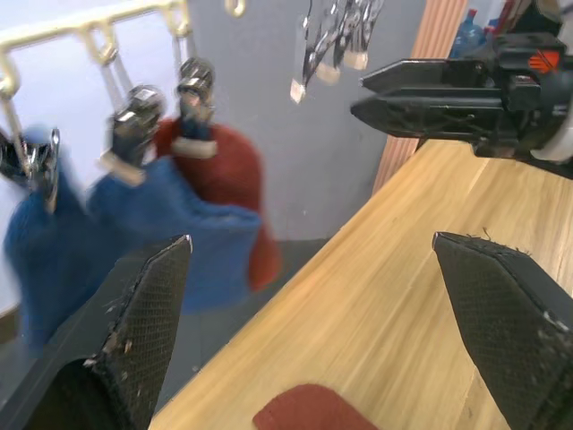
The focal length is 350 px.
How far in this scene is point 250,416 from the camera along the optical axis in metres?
0.267

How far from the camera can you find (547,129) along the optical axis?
0.567 ft

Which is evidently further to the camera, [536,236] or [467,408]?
[536,236]

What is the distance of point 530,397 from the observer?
0.214ft

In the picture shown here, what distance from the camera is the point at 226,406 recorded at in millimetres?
272

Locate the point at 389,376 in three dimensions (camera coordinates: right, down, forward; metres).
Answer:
(0.086, 0.128, 0.292)

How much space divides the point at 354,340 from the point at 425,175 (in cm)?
28.5

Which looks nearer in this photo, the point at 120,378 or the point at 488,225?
the point at 120,378

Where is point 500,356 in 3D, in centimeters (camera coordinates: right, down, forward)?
(4.6, 2.9, 7.5)

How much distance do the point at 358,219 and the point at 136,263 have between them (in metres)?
0.365

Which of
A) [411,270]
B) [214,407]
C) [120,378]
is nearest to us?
[120,378]

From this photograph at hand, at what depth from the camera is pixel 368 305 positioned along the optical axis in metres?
0.340

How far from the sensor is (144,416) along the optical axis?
6.9 centimetres

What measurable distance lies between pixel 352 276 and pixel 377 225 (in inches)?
3.34

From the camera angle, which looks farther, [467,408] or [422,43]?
[422,43]

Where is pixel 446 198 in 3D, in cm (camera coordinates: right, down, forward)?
(21.3, -2.9, 46.5)

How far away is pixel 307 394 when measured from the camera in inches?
10.96

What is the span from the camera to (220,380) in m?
0.285

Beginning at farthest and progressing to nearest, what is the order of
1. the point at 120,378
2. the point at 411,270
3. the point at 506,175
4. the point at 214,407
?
the point at 506,175 > the point at 411,270 > the point at 214,407 > the point at 120,378

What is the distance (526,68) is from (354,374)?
0.242 meters

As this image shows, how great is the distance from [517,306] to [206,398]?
26.1 cm

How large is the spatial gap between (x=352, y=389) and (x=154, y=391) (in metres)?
0.246

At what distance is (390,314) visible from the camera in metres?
0.334
